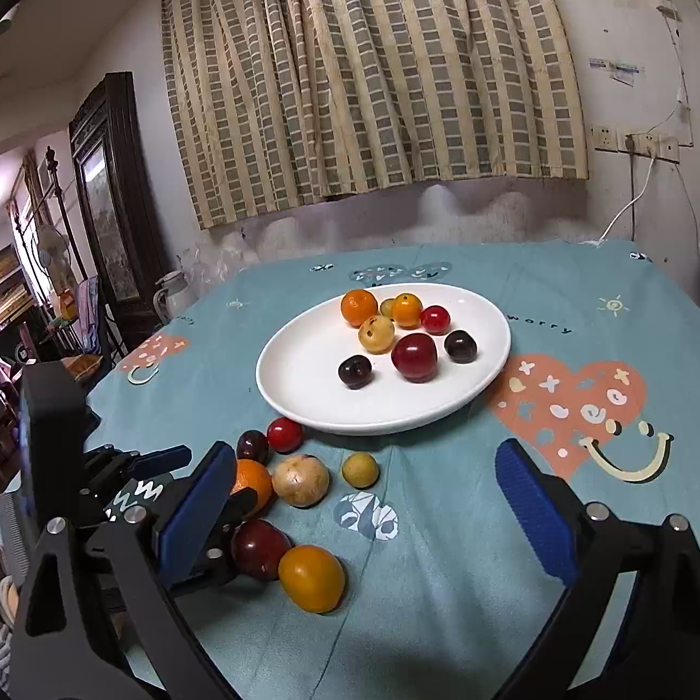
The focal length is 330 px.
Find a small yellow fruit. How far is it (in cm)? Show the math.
Position in the image: (361, 470)
Edges: (350, 455), (371, 487)
Apparent size = √((371 - 350)² + (487 - 455)²) = 38 px
Actual size ≈ 2.7 cm
Distance from the camera = focal length × actual size / apparent size = 330 × 2.7 / 38 = 23.4 cm
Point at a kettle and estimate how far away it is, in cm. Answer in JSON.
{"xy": [171, 294], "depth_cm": 97.7}
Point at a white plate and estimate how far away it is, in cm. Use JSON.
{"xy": [287, 388], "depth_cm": 32.4}
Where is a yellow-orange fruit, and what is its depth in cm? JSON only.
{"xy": [312, 578], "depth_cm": 14.4}
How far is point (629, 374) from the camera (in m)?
0.23
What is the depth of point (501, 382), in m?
0.28
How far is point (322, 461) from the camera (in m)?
0.25
